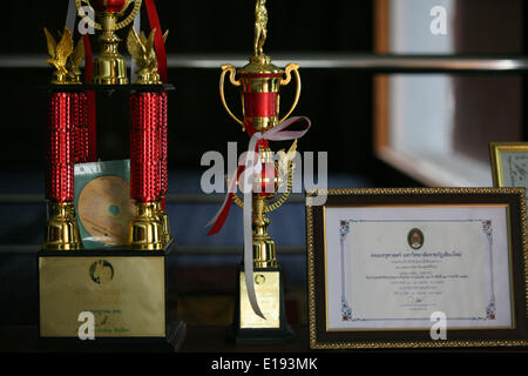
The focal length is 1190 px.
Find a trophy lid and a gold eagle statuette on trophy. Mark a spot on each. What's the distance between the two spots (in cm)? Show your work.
Trophy lid: at (261, 66), depth: about 193.3 cm
Gold eagle statuette on trophy: at (144, 56), depth: about 190.3 cm
Offset across the image: about 18.6 cm
Depth offset = 193.3 - 190.3 = 3.0 cm
Straight-line distance = sqrt(offset across the image^2 + depth offset^2) = sqrt(18.6^2 + 3.0^2) = 18.8 cm
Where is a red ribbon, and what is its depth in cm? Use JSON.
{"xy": [242, 167], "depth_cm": 194.3}
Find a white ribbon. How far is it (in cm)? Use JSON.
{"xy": [249, 187], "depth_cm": 191.3}
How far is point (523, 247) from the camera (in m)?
1.94
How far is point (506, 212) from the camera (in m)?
1.94
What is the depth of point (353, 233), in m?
1.94
